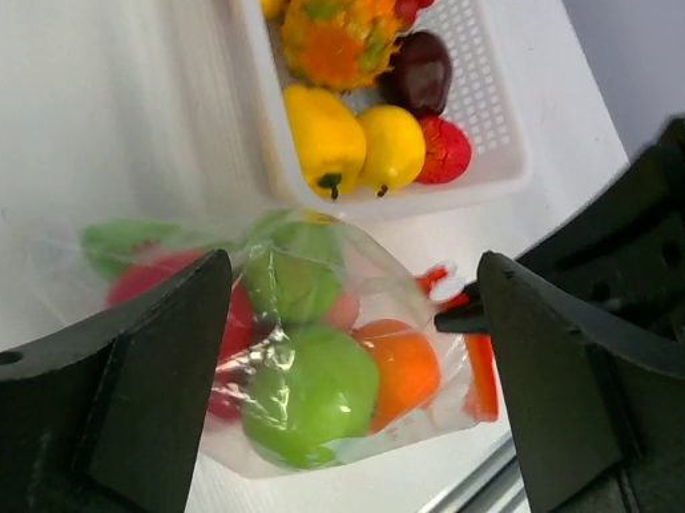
How far is it from the fingertips to the white tray at x=479, y=106, in m?
0.398m
The yellow pepper at x=329, y=137 — left of the gripper or not? Reply YES or NO.
YES
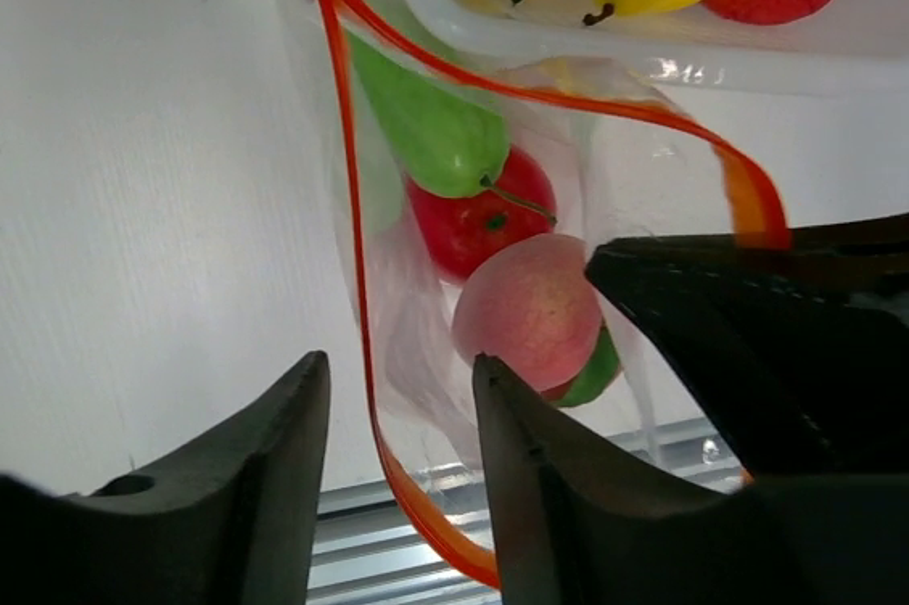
How far is it from the fingertips to the peach at x=528, y=311, in m?
0.102m
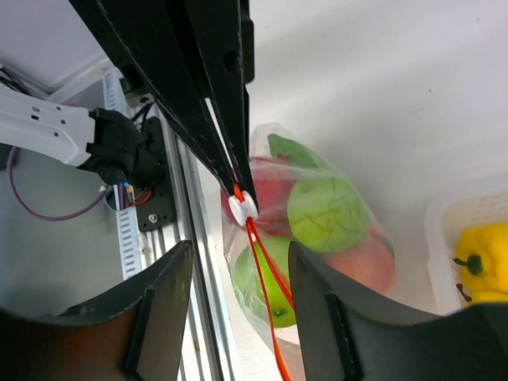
How far is it from the fingertips to the green apple at x=326, y=209, in m?
0.140m
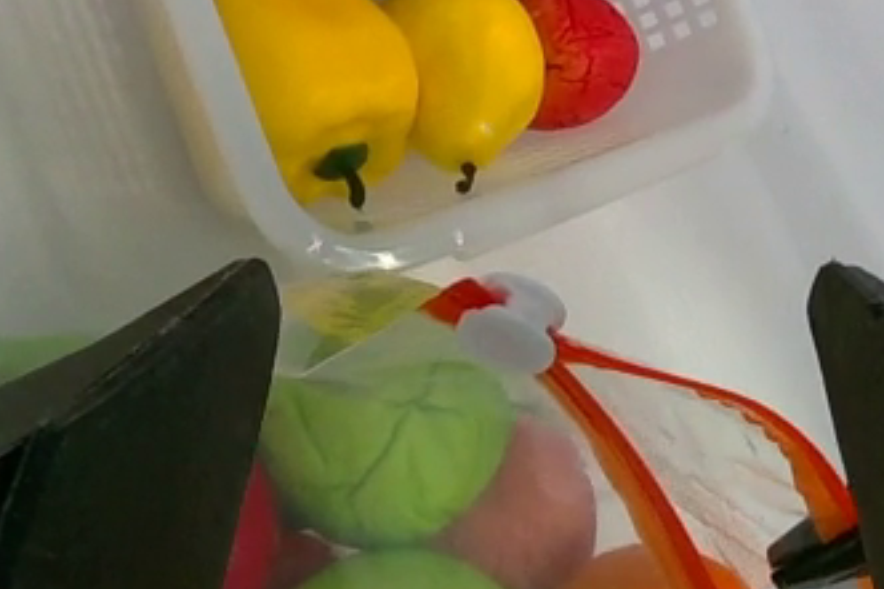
How far is it from the fingertips to the yellow pepper at x=326, y=62, in m?
0.212m
